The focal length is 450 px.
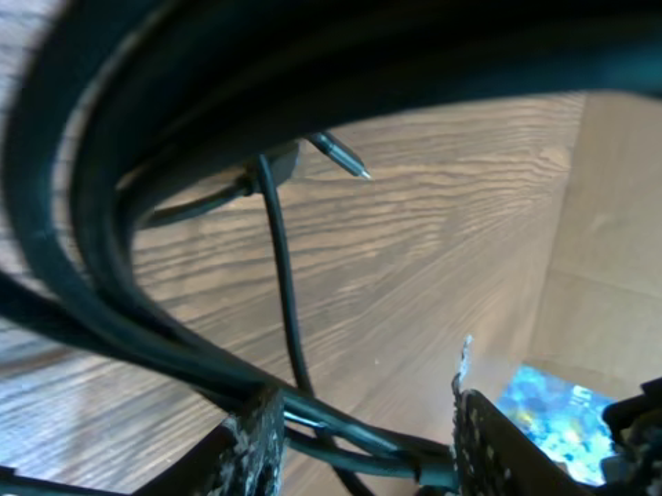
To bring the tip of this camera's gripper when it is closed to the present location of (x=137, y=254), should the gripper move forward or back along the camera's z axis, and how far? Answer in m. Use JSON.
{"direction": "forward", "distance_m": 0.059}

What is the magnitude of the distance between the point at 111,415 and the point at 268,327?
0.074 m

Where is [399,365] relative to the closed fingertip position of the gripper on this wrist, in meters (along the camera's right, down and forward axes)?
(0.046, 0.060, 0.260)

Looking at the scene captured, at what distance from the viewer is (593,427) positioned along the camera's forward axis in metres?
0.835

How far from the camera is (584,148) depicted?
0.728 meters

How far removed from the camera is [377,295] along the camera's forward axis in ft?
0.967

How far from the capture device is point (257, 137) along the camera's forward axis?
0.248 ft

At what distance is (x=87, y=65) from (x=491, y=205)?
393mm

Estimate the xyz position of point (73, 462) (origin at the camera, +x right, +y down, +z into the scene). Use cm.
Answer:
(-8.4, 7.0, 15.5)

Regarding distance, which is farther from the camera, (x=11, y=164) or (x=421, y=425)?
(x=421, y=425)

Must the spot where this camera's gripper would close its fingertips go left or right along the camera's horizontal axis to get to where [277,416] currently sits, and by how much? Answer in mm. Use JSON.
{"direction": "left", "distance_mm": 19}

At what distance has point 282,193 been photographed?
19.9 cm

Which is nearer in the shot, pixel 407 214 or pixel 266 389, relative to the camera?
pixel 266 389

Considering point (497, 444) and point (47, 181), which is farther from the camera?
point (47, 181)

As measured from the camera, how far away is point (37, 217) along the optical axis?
12.6 cm

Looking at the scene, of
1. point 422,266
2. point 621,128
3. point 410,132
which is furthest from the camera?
point 621,128

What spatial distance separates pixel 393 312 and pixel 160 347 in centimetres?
21.1

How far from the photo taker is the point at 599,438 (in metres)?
0.831

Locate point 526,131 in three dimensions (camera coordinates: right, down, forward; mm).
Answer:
(216, -129, 476)

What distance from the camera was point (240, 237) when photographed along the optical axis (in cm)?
18.7

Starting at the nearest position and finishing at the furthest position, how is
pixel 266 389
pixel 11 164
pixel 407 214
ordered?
pixel 266 389, pixel 11 164, pixel 407 214

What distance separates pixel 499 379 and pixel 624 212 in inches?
13.87

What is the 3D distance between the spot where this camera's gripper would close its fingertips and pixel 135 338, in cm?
7.3

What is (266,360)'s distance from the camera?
0.724 ft

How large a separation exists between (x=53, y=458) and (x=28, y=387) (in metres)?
0.028

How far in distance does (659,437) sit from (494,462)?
0.137ft

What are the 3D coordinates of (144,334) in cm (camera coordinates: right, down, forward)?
(-5.2, 2.4, 13.1)
